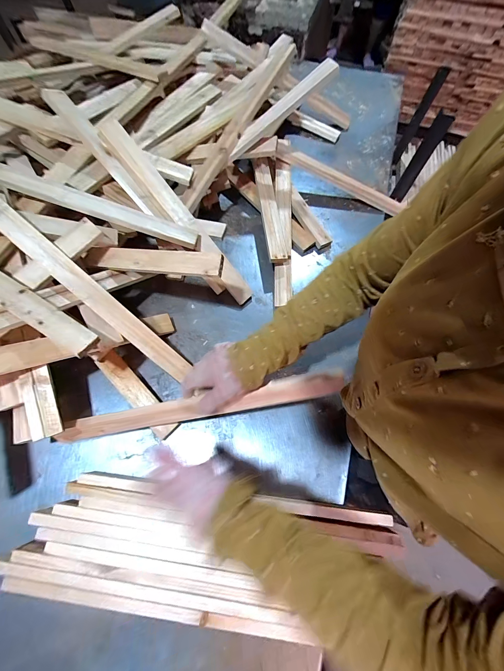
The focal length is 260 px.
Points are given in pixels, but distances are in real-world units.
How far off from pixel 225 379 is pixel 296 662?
408 millimetres

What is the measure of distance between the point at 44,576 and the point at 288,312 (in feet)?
1.652

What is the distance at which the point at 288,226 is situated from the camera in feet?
2.079

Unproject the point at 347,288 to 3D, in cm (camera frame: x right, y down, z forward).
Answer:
(13.0, -6.4, 36.0)

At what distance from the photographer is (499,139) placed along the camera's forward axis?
175 millimetres

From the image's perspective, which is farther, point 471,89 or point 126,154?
point 471,89

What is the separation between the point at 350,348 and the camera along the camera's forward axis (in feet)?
1.812

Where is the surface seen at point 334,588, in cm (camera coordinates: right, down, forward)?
(6.8, 20.9, 21.8)

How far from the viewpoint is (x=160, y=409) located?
1.406 feet

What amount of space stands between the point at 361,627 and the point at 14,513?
21.15 inches

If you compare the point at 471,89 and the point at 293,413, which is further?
the point at 471,89

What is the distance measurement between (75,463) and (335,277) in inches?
20.85

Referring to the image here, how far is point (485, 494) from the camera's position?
15.3 cm

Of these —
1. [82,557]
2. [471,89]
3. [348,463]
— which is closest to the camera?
[82,557]

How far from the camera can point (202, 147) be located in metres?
0.659

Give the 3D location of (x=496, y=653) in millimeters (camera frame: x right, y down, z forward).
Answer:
(148, 193, 160)

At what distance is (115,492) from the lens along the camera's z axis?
416 mm

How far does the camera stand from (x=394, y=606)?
0.207 m

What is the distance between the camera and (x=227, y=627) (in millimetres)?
354

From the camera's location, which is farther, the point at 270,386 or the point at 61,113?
the point at 61,113

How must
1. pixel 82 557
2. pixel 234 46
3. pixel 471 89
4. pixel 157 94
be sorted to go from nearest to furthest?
pixel 82 557
pixel 157 94
pixel 234 46
pixel 471 89

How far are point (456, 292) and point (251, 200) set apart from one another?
63.7cm

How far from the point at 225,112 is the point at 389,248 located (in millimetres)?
656
